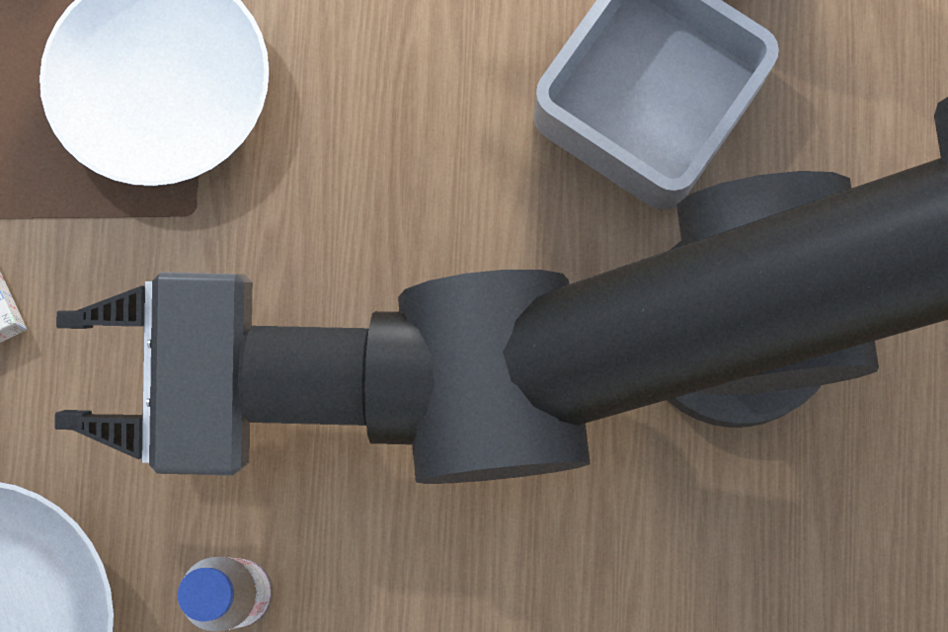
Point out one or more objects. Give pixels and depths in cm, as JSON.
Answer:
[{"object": "bowl", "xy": [153, 85], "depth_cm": 102.8}, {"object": "bin", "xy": [653, 90], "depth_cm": 102.9}]

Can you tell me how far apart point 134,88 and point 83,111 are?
0.125ft

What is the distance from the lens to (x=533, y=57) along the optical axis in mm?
1036

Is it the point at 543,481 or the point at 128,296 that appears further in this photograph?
the point at 543,481

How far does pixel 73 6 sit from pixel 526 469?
17.66 inches

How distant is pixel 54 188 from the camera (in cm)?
102.0

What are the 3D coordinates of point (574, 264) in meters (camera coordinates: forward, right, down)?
(1.011, 0.068, -0.035)

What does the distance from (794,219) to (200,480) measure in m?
0.443

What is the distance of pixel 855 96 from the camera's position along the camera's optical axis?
103.1 cm

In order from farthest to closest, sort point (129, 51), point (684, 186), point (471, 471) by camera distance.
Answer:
point (129, 51) → point (684, 186) → point (471, 471)

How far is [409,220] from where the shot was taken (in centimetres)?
101.6

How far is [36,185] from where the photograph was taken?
3.347 feet

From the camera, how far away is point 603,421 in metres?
0.992

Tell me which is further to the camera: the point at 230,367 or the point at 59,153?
the point at 59,153

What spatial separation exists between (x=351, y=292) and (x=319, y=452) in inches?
4.30

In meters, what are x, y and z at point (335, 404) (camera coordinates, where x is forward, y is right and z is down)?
(0.847, -0.079, 0.050)

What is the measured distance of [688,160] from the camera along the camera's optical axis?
102.0 cm

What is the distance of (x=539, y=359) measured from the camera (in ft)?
2.654
